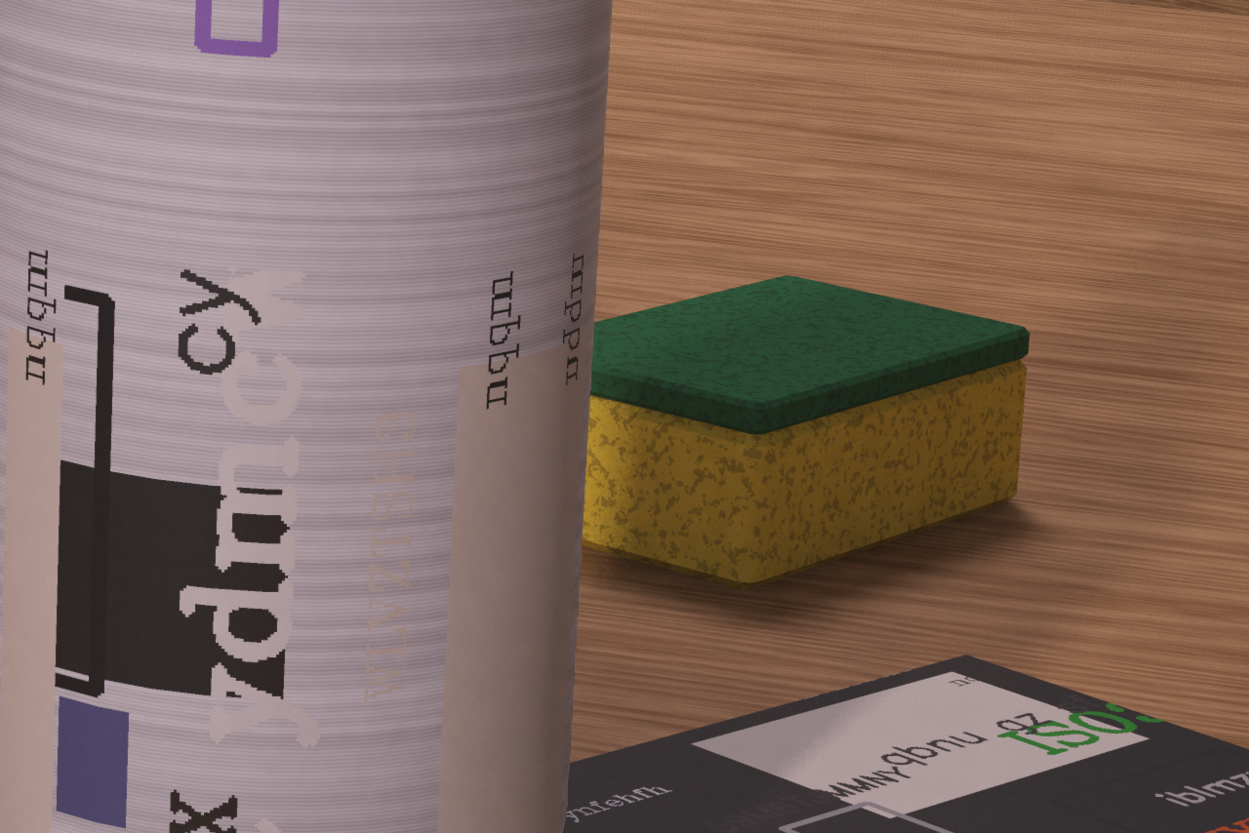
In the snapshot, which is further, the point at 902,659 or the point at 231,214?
the point at 902,659

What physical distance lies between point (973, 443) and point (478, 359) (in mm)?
344

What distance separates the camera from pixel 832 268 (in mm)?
1051

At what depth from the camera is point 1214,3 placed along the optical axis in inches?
138.24

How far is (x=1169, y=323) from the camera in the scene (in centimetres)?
101.5

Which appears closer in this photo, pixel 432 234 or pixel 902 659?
pixel 432 234

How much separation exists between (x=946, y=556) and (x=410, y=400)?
1.079 ft

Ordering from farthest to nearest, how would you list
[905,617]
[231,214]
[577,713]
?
[905,617]
[577,713]
[231,214]

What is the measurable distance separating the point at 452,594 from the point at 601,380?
0.949ft

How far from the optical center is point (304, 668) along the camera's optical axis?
504mm

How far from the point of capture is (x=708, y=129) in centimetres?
121.6

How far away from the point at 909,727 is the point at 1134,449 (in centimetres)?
26.2

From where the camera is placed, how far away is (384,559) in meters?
0.503

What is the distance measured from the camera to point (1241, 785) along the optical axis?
2.074 ft

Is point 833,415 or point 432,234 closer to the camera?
point 432,234

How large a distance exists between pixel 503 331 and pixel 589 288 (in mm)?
21

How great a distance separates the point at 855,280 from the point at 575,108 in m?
0.535

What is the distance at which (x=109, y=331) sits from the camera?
0.497m

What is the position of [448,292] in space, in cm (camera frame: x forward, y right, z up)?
(49.8, -2.0, 1.4)

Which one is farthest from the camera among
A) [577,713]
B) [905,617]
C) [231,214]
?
[905,617]

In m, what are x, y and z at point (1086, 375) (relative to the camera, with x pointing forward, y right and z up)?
(0.961, 0.102, 0.009)

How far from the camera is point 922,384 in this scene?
0.817 meters

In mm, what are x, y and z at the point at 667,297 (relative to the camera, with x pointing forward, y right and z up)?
(1011, 10, 28)
